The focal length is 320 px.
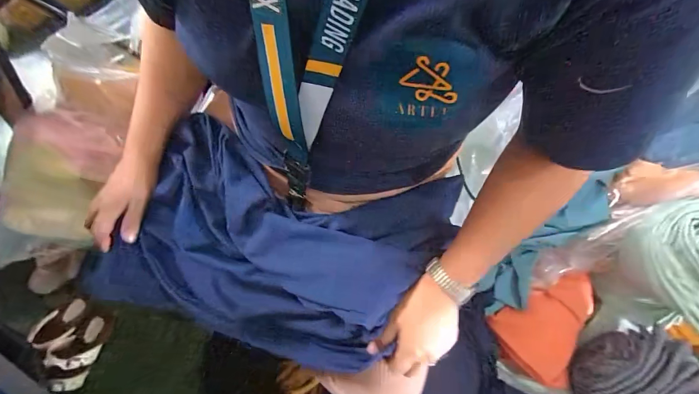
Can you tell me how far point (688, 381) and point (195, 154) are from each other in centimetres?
86.1

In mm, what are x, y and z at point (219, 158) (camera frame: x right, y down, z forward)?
(-160, -48, 398)

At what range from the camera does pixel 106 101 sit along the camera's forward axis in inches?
30.43

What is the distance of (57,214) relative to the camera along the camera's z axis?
856mm

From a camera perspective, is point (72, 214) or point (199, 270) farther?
point (72, 214)

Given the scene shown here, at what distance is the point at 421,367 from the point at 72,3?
1509 millimetres

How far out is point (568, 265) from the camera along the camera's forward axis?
673 millimetres

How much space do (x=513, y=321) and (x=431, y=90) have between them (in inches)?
25.83

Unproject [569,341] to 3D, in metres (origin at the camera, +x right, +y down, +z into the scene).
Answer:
(0.461, 0.303, 0.675)

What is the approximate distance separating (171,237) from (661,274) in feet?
2.721

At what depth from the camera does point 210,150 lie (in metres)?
0.400

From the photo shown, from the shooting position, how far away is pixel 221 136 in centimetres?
40.0

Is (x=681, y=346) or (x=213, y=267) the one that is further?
(x=681, y=346)

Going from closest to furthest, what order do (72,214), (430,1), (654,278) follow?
(430,1) < (654,278) < (72,214)

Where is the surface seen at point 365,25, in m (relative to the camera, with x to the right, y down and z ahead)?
(0.009, -0.098, 0.183)

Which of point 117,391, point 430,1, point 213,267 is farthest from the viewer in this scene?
point 117,391

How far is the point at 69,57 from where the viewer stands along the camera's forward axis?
0.765 meters

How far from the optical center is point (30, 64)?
115.8 centimetres

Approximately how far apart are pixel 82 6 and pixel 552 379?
1732 mm

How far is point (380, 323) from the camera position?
1.157 ft

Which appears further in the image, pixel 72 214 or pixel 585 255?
pixel 72 214

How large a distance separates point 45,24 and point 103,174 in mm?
927

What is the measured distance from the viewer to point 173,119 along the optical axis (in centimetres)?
42.1
